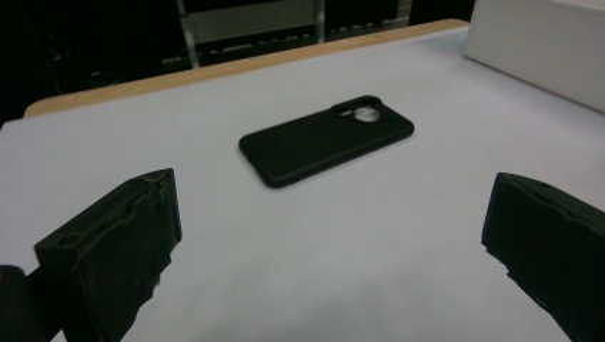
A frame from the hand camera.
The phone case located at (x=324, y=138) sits 11 inches from the camera.
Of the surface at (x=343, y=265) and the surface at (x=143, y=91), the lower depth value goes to the surface at (x=343, y=265).
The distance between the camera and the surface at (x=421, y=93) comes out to 15 inches.
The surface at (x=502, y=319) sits 7 inches from the camera.
